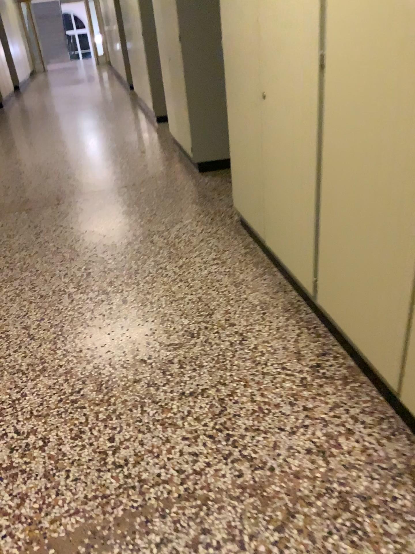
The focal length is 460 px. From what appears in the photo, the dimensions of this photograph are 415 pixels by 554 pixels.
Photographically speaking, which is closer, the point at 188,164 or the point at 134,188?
the point at 134,188

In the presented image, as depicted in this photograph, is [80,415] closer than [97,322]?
Yes

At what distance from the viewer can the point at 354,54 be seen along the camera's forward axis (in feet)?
4.68

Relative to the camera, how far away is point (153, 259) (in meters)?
2.96

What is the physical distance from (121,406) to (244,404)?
19.6 inches

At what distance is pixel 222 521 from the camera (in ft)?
4.58

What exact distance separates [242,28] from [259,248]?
1243 mm

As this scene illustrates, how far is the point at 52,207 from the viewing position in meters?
4.06

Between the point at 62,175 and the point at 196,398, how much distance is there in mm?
3564

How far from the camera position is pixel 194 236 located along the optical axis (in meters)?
3.22

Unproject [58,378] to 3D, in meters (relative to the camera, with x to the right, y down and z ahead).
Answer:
(-0.66, 0.48, 2.05)

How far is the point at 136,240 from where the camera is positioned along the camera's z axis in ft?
10.7

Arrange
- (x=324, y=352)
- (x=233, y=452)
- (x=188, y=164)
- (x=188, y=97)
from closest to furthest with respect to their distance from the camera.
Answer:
(x=233, y=452) → (x=324, y=352) → (x=188, y=97) → (x=188, y=164)

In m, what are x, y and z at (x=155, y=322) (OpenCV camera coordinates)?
(-0.26, 0.26, 2.35)

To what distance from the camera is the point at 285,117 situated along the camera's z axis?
204cm

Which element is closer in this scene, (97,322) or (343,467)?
(343,467)

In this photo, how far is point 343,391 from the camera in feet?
5.92

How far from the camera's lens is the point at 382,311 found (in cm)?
154

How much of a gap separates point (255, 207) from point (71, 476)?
1.80 m

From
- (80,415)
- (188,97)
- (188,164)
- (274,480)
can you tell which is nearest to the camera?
(274,480)

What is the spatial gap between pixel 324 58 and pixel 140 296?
5.05 feet

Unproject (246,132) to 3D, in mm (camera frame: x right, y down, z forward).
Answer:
(226, -787, 2602)

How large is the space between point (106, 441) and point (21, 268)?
1765 mm
